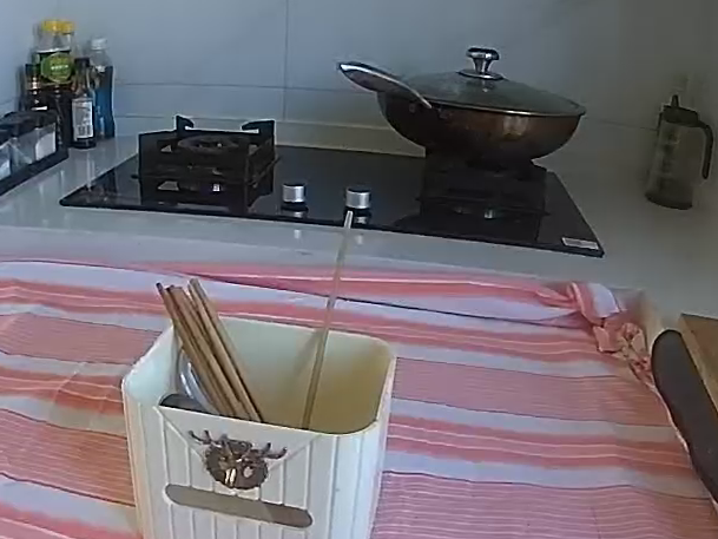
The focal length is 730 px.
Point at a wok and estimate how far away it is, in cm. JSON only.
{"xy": [475, 113], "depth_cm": 90.6}
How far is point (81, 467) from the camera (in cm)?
56.5
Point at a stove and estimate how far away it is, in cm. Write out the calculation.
Position in the image: (213, 172)
Endpoints: (128, 160), (574, 203)
Span in the image = √((574 - 128)² + (203 - 160)²) = 448 px
True span ≈ 70.9 cm
Distance from the camera = focal length × true span / span in the image = 730 × 70.9 / 448 = 115.5 cm
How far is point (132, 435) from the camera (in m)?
0.449
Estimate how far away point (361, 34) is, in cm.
126.5
